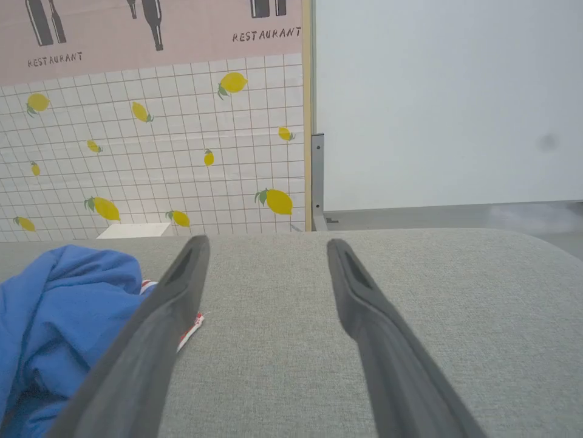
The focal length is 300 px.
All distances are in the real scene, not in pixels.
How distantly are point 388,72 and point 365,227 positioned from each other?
0.533 metres

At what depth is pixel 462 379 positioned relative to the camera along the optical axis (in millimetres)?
236

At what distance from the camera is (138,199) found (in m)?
0.936

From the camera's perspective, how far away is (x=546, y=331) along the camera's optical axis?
280 millimetres

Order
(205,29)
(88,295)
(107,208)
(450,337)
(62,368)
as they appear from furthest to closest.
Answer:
1. (107,208)
2. (205,29)
3. (450,337)
4. (88,295)
5. (62,368)

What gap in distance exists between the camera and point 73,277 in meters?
0.231

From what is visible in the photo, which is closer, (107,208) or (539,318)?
(539,318)

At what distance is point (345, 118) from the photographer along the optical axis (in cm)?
101.0

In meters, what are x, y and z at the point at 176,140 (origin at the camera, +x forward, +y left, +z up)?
(0.852, 0.335, 0.232)

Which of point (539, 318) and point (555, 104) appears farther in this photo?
point (555, 104)

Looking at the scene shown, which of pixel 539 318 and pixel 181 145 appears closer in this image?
pixel 539 318

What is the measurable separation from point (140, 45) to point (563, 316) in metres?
0.955

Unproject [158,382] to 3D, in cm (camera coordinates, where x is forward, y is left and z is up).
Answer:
(6.6, 3.0, -3.7)

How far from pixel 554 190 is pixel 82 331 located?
4.702ft

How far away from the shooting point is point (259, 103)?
81.4 centimetres

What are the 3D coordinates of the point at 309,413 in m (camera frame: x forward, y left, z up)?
(0.210, -0.013, -0.135)

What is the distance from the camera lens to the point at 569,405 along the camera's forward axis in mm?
220

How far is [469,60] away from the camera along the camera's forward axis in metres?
0.939

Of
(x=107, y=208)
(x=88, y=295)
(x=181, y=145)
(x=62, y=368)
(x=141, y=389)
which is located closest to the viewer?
(x=141, y=389)

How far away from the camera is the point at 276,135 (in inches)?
33.52

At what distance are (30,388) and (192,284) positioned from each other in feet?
0.635

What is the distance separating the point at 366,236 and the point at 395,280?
108 millimetres

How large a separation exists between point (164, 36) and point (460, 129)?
93.9 centimetres
